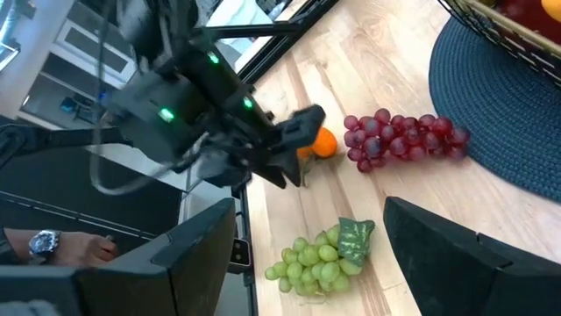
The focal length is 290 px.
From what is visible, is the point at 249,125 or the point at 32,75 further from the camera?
the point at 32,75

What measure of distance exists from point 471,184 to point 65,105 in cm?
599.8

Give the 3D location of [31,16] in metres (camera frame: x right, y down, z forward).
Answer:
(-3.767, -2.163, 4.241)

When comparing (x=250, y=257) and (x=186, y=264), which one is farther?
(x=250, y=257)

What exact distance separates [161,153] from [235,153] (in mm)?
74

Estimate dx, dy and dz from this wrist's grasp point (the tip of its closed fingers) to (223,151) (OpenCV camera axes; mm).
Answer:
(-73, -27, 196)

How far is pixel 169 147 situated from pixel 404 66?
33.0 centimetres

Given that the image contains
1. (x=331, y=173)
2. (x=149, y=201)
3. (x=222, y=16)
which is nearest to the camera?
(x=331, y=173)

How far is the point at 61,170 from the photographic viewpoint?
198.1 cm

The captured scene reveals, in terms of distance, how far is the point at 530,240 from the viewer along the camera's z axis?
0.23 m

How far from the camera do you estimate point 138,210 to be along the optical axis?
222.2cm

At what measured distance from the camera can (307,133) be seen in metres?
0.29

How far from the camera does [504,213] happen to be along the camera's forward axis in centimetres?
24.5

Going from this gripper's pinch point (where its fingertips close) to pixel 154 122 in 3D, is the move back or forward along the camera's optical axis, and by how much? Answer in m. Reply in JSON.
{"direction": "forward", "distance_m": 0.130}

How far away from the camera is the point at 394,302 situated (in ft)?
0.91

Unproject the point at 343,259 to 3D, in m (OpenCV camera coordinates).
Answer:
(0.065, 0.105, 0.298)

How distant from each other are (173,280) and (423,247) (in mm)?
66

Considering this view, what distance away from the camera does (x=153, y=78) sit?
25.8 cm

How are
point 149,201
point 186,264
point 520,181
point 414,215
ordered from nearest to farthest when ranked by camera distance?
point 186,264
point 414,215
point 520,181
point 149,201

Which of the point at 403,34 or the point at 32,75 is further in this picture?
the point at 32,75

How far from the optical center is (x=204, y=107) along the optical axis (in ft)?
0.91

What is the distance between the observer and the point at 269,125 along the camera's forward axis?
13.35 inches

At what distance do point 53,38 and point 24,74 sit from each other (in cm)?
72.3

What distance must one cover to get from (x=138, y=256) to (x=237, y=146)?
0.25 meters

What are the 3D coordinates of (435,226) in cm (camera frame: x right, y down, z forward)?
(4.2, 1.8, 7.8)

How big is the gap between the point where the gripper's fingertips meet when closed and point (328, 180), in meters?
0.30

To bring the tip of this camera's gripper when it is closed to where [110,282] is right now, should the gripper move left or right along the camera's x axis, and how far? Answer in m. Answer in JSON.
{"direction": "left", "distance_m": 0.036}
